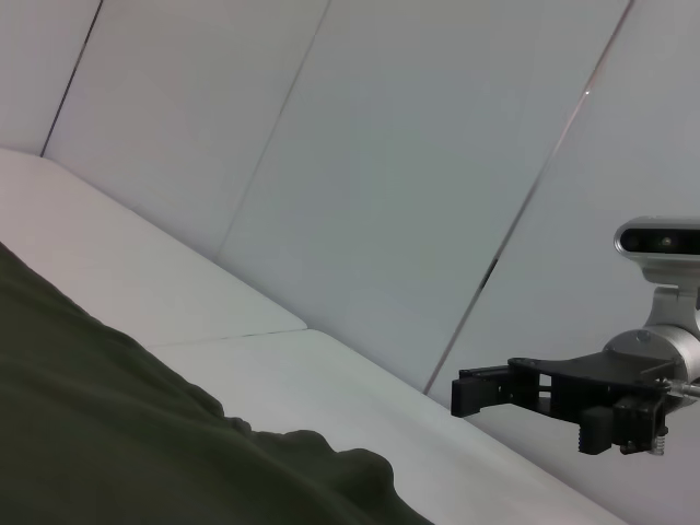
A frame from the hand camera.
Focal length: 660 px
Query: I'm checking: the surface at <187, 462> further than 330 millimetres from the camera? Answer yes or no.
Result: yes
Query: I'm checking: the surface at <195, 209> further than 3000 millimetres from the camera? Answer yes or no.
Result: no
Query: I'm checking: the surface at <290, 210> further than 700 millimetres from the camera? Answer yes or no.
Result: yes
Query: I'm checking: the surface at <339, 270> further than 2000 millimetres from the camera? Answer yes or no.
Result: no
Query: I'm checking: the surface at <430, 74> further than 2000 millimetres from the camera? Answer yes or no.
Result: no
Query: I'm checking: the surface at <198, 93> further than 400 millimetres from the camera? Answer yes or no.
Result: yes
